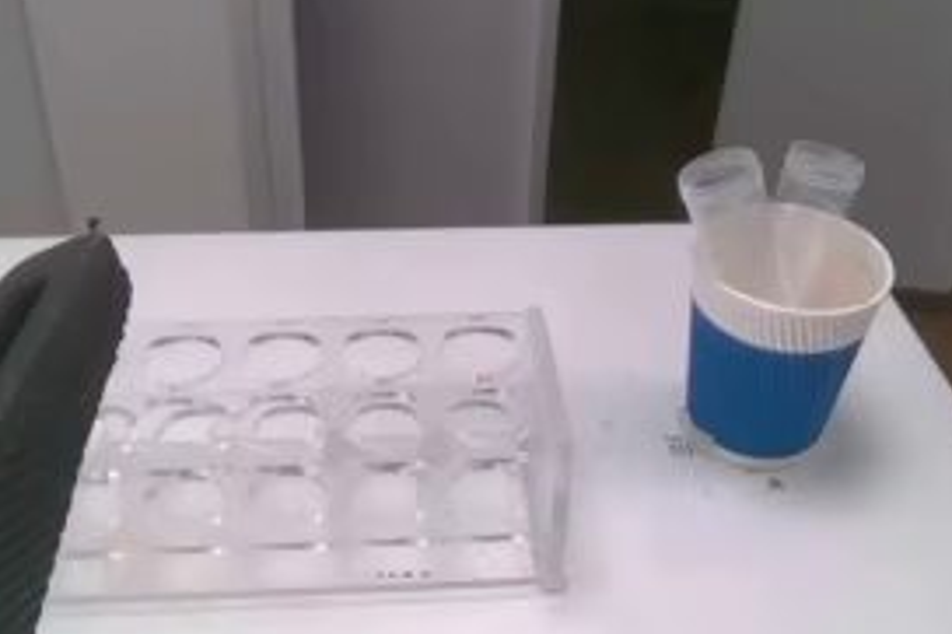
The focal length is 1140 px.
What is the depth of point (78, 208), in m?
1.382
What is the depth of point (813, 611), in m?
0.417
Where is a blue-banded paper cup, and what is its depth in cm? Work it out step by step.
Location: (789, 267)
Opposite edges: (782, 462), (796, 207)
Size in pixels = √((796 − 782)² + (462 − 207)²) = 255 px
Actual size ≈ 10.4 cm
Distance = focal length × actual size / size in pixels = 1140 × 10.4 / 255 = 46.5 cm
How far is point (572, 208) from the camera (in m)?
1.987
